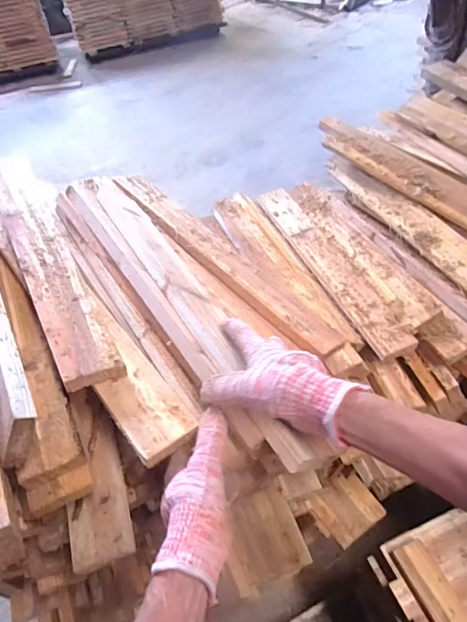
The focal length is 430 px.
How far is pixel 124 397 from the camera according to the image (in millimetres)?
442

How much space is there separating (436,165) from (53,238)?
0.72 meters

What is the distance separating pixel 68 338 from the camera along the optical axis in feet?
1.53

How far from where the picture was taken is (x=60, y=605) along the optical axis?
61.9cm

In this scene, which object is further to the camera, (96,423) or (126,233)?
(126,233)

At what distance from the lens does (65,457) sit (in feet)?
1.37

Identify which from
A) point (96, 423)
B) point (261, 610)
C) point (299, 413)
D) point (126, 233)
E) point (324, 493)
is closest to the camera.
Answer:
point (299, 413)

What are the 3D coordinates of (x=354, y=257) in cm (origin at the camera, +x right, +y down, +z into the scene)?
(23.0, -10.2, 82.7)

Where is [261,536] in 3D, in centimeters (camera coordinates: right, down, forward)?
(4.4, 34.9, 66.2)

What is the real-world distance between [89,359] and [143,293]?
11.0cm

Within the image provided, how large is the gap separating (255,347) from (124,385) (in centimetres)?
14.5

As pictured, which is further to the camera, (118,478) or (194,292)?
(194,292)

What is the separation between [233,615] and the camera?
1181mm

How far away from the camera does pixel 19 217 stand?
0.61 meters

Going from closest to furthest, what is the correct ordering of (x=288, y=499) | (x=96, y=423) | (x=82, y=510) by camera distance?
(x=82, y=510)
(x=96, y=423)
(x=288, y=499)

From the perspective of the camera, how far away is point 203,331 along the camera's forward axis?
474mm

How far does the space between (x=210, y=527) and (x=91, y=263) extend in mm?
396

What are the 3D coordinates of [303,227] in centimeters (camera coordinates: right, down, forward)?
(14.7, -17.4, 91.6)

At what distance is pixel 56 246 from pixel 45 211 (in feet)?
0.29

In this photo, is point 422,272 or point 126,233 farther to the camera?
point 422,272

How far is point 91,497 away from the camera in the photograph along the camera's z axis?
1.506 feet

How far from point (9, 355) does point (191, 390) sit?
0.603 ft

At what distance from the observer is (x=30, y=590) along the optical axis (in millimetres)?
621
